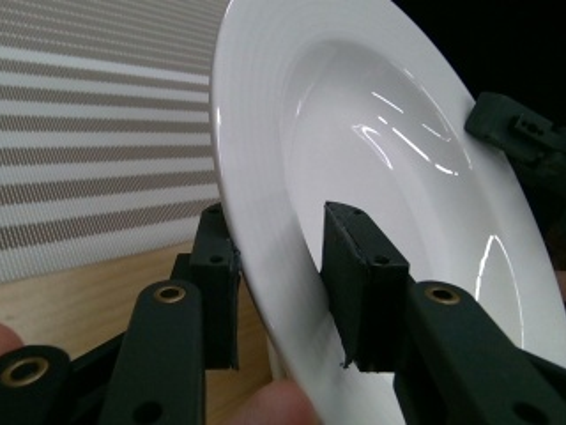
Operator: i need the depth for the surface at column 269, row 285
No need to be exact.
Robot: 8 cm
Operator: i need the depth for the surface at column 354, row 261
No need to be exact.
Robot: 8 cm
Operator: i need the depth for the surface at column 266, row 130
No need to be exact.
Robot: 10 cm
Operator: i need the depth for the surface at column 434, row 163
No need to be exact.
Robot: 21 cm
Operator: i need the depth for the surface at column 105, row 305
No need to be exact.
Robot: 16 cm
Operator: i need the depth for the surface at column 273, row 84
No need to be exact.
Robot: 11 cm
